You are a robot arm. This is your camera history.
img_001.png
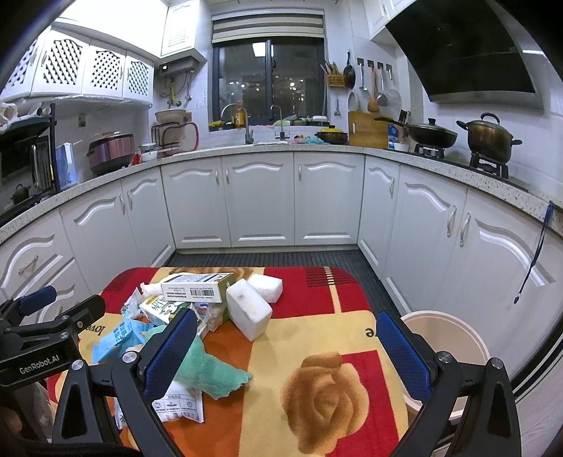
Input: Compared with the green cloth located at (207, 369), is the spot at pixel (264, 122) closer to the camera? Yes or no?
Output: No
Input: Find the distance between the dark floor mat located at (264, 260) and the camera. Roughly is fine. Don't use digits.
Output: One thousand four hundred eighty-five millimetres
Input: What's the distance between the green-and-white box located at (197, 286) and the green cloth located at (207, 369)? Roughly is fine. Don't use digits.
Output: One hundred eight millimetres
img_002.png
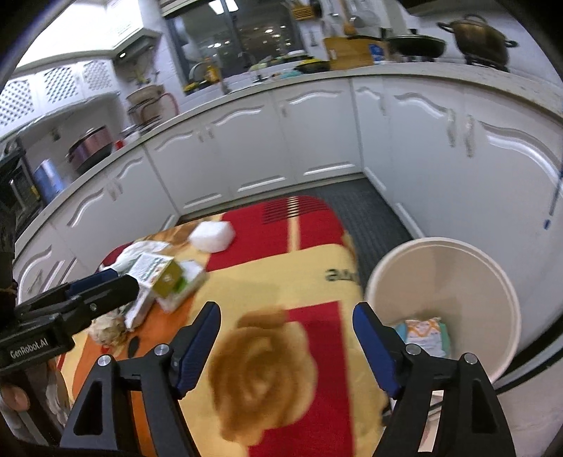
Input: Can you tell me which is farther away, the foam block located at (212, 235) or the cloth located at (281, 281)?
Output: The foam block
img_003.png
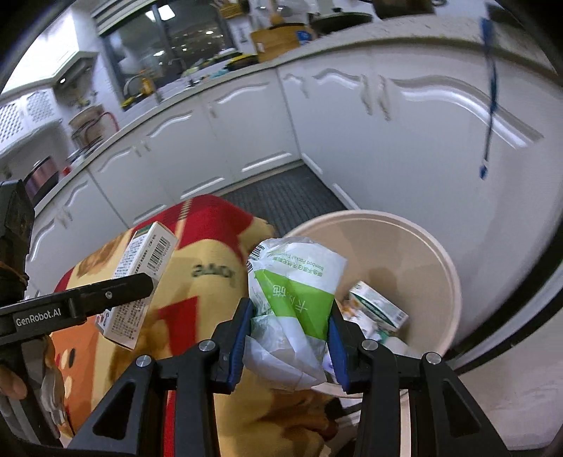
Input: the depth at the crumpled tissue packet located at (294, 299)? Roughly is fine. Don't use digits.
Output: One hundred one millimetres
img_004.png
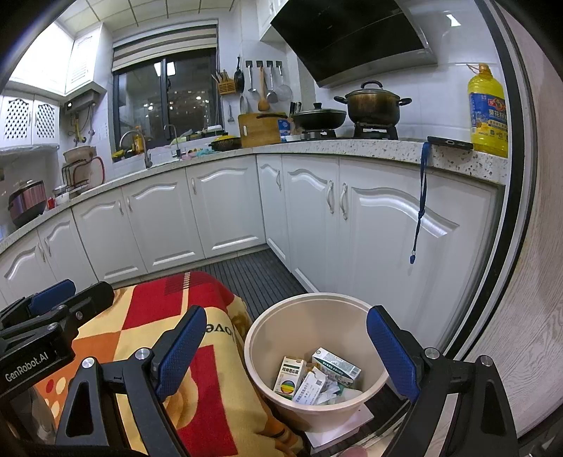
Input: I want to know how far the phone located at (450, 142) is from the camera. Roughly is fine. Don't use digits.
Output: Two hundred sixteen millimetres
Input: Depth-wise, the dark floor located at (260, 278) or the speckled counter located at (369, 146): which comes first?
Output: The speckled counter
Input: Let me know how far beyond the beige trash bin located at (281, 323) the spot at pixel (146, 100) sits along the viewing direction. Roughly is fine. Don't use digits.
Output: Eight hundred ninety-six millimetres
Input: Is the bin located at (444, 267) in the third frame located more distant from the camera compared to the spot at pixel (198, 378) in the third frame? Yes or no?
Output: Yes
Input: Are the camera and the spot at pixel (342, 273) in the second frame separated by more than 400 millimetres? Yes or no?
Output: No
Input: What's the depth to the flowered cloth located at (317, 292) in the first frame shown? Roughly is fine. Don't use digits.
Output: Three hundred ninety-two millimetres
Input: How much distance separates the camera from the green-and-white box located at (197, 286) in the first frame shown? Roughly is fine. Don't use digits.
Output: Two hundred sixty-eight millimetres
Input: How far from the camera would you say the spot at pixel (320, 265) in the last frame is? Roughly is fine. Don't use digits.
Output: Eight hundred sixty-two millimetres
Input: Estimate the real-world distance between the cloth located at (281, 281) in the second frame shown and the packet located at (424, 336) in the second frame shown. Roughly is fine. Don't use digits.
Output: Three hundred fifty millimetres
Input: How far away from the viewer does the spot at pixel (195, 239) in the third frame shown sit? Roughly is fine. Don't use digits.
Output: Two hundred sixty-eight millimetres
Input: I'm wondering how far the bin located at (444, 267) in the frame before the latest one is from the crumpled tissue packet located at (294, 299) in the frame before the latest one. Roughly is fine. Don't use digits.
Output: Two hundred forty millimetres
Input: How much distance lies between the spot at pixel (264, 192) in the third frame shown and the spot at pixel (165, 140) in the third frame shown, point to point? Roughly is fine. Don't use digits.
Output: Seven hundred fifteen millimetres
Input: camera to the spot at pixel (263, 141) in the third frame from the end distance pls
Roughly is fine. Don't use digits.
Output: One thousand two hundred five millimetres
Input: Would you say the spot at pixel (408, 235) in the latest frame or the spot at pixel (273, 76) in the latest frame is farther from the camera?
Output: The spot at pixel (273, 76) in the latest frame
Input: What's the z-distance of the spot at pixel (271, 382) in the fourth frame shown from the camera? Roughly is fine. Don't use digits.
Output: Four hundred thirty-nine millimetres
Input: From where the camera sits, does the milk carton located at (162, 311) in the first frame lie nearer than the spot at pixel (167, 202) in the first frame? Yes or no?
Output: Yes
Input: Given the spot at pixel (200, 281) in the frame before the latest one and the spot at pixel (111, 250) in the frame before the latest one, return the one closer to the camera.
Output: The spot at pixel (200, 281) in the frame before the latest one
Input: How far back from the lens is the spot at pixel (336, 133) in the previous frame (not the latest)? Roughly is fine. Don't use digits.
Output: Six hundred eighty-eight millimetres
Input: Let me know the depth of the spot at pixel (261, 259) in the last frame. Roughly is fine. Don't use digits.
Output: One thousand five hundred fifteen millimetres
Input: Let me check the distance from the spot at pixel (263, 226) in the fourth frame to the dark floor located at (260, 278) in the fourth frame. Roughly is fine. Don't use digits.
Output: Four hundred nineteen millimetres
